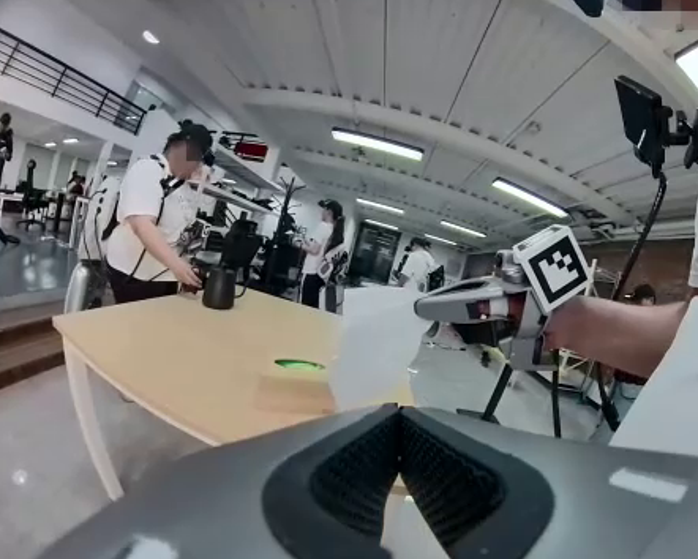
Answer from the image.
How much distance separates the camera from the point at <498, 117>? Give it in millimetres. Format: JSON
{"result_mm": 1833}

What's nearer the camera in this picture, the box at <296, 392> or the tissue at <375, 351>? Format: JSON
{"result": "tissue"}

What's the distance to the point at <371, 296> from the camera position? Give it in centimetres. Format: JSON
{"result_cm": 27.4}

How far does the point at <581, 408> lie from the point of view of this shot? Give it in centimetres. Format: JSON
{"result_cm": 194.0}

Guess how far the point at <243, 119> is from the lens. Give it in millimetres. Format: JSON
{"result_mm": 3102}

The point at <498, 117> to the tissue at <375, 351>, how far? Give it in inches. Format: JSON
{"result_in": 107.0}

